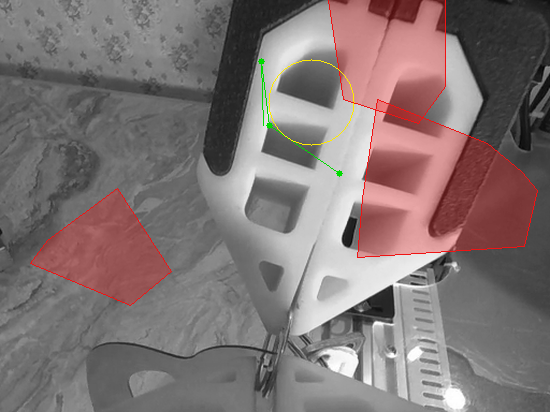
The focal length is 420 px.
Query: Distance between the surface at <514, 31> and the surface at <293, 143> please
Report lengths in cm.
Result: I get 4.1 cm.
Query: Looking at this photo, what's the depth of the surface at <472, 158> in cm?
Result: Around 7.6 cm.
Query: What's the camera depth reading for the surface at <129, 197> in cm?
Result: It's 49.9 cm away.
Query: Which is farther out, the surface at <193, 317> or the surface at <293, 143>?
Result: My answer is the surface at <193, 317>.
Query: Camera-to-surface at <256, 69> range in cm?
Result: About 7.2 cm from the camera.
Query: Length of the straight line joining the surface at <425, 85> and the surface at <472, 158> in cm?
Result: It comes to 1.5 cm.
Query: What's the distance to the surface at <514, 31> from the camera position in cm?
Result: That's 7.1 cm.
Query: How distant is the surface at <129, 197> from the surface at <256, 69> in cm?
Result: Close to 46.0 cm.
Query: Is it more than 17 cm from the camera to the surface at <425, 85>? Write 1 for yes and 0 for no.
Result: 0
